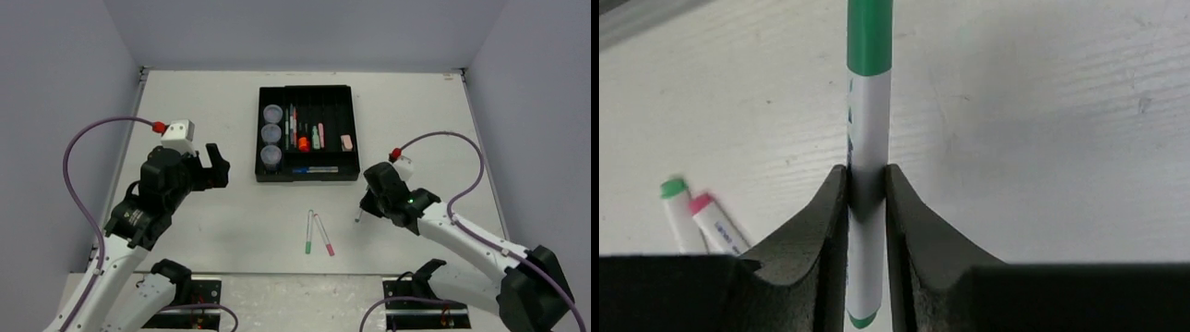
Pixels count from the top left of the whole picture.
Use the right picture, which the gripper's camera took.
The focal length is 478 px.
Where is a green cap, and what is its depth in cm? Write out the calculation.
Pixel: (869, 56)
Opposite edges: (848, 16), (893, 17)
Span in pixels = √((893 − 848)² + (17 − 16)²) = 45 px
Physical span ≈ 1.2 cm
Distance from the camera = focal length × physical span ÷ span in pixels = 478 × 1.2 ÷ 45 = 12.7 cm
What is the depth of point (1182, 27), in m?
0.16
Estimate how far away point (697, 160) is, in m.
0.25
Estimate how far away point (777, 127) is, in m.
0.23
